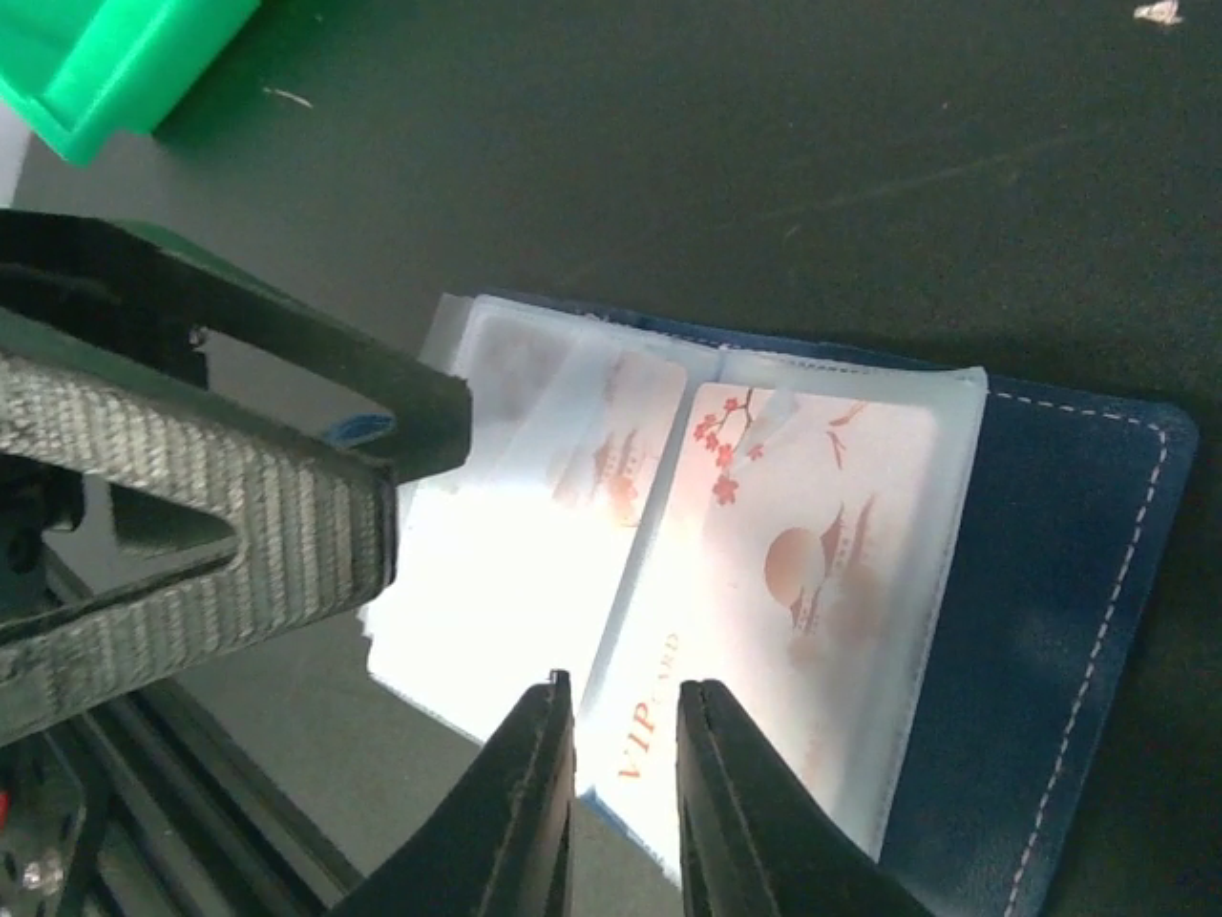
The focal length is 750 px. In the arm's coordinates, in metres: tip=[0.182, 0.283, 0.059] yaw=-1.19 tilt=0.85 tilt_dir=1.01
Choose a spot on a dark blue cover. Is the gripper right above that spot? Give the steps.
Dark blue cover: pixel (1079, 476)
Going straight down, the gripper lands at: (743, 696)
Offset right in the picture ≈ 0.050 m
Offset up in the picture ≈ 0.034 m
Picture right, in the arm's axes = (cos(yaw), sin(yaw)) = (cos(-1.19), sin(-1.19)) = (0.372, -0.928)
Picture up, in the arm's axes = (-sin(yaw), cos(yaw)) = (0.928, 0.372)
Move = offset right × picture right + offset up × picture up = 0.050 × (0.372, -0.928) + 0.034 × (0.928, 0.372) = (0.050, -0.034) m
Goal = tip + move = (0.182, 0.283) + (0.050, -0.034) = (0.232, 0.249) m
Distance to move = √(0.050² + (-0.034)²) = 0.060 m
Lined up (within 0.02 m)? 0.060 ≥ 0.02, so no
